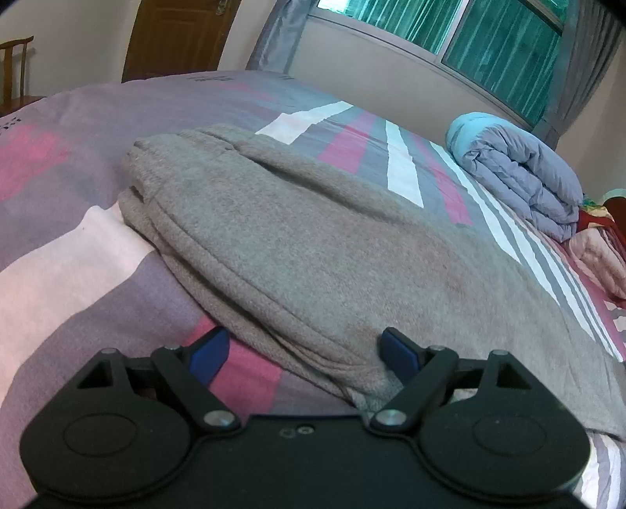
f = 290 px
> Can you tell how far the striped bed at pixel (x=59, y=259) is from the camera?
Around 110 millimetres.
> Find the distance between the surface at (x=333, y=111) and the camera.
Around 703 millimetres.
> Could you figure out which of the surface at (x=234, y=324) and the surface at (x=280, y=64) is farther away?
The surface at (x=280, y=64).
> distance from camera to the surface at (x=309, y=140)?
Around 394 millimetres.
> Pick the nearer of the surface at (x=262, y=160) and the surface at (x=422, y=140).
The surface at (x=262, y=160).
